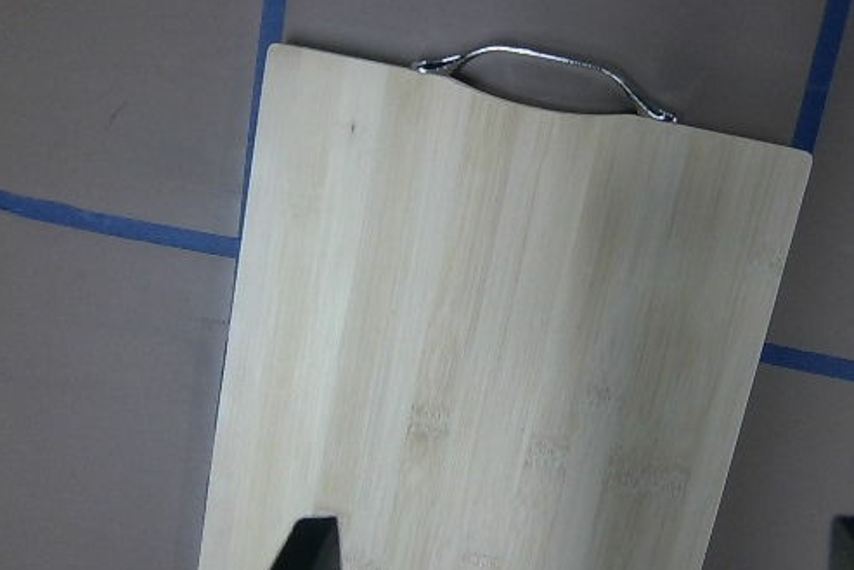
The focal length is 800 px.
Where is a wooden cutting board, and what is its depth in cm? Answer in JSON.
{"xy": [504, 304], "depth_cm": 36.4}
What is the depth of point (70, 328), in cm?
39.7
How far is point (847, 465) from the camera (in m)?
0.378
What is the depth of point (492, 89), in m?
0.357
